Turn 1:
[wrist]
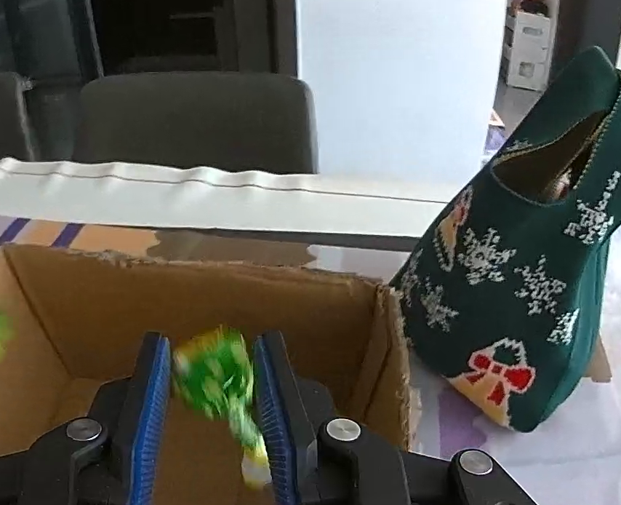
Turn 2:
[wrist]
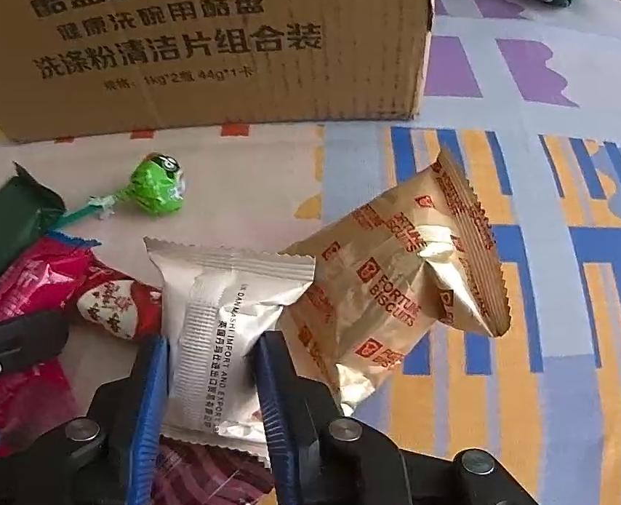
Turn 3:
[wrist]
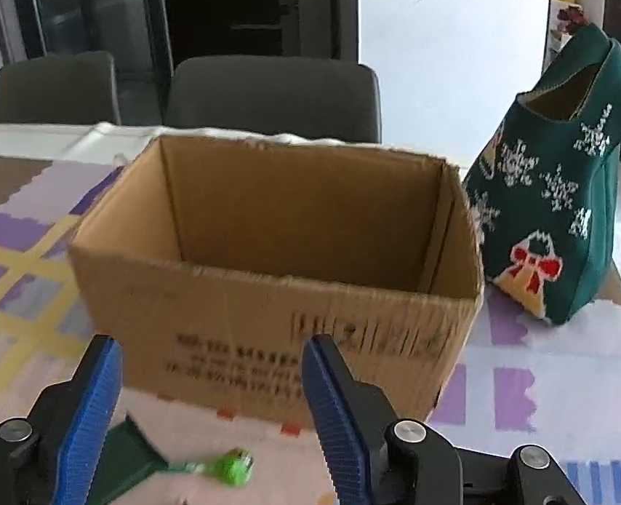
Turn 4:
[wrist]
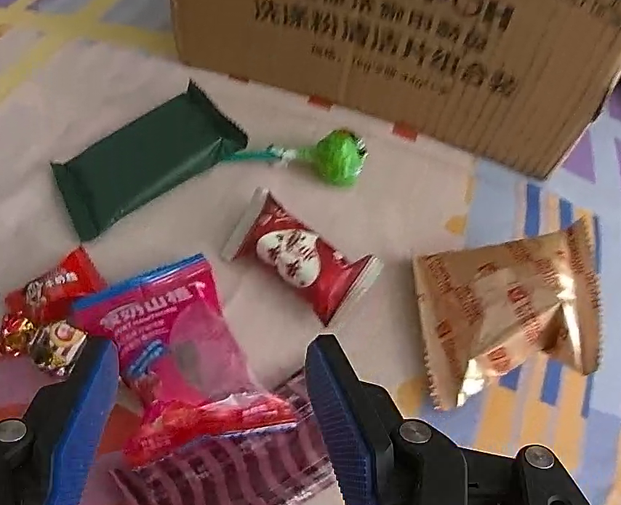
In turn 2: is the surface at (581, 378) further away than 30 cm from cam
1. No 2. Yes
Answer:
1.
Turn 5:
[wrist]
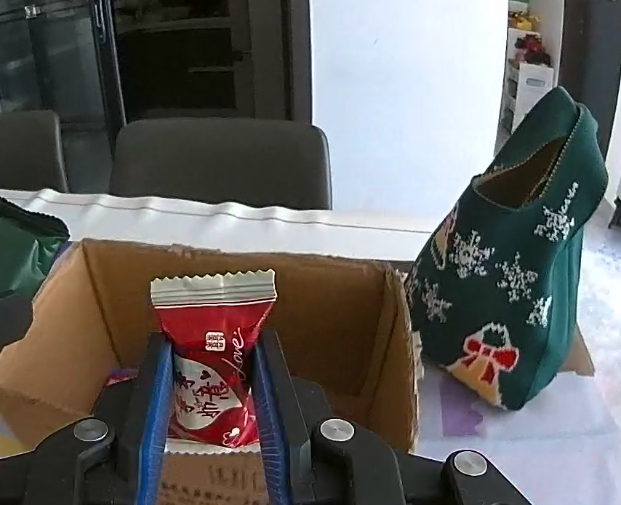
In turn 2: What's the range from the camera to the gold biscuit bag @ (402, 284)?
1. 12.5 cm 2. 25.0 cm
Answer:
1.
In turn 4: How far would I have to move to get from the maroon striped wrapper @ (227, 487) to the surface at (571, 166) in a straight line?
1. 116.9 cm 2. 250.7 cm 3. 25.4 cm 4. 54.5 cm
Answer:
3.
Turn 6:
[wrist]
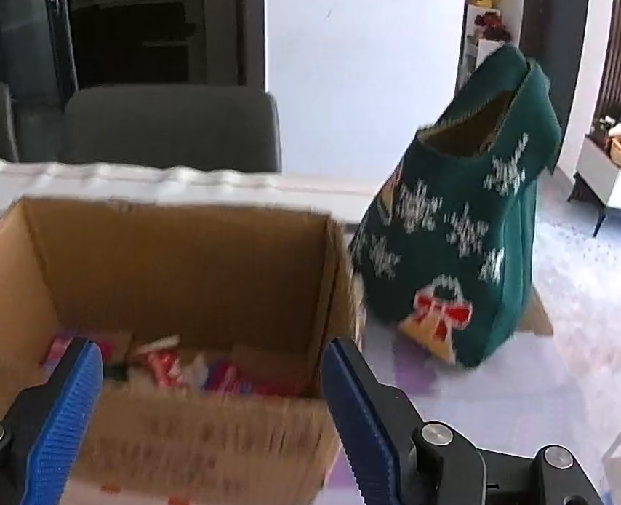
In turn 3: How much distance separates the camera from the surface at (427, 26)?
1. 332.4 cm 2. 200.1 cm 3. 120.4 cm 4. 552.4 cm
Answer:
3.
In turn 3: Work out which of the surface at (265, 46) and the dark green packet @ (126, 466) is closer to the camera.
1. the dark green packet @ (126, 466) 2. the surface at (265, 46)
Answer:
1.
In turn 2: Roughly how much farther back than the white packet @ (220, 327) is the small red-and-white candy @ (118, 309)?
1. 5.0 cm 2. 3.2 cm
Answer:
2.
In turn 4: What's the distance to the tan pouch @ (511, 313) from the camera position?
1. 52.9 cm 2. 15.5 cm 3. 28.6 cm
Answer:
2.
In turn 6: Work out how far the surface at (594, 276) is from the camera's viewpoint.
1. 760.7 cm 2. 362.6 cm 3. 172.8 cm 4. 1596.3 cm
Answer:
3.
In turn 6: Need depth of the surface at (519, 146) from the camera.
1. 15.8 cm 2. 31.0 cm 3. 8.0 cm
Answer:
2.
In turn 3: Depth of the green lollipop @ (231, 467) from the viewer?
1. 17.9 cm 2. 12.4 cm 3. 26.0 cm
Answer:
3.
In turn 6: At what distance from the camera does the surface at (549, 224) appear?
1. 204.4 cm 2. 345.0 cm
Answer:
1.
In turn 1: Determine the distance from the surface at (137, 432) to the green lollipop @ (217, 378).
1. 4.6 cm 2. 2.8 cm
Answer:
1.
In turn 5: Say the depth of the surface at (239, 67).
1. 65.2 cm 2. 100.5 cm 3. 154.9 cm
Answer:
3.
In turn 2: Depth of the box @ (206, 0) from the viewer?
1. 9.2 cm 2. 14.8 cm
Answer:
2.
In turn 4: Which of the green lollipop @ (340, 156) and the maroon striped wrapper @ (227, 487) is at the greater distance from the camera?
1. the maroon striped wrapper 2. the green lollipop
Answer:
2.
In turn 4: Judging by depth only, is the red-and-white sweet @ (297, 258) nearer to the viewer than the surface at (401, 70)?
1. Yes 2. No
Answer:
1.
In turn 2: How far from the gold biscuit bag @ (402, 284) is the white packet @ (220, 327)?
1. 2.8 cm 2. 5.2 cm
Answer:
2.
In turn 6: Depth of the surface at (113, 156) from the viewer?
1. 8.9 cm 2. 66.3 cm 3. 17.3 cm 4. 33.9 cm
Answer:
2.
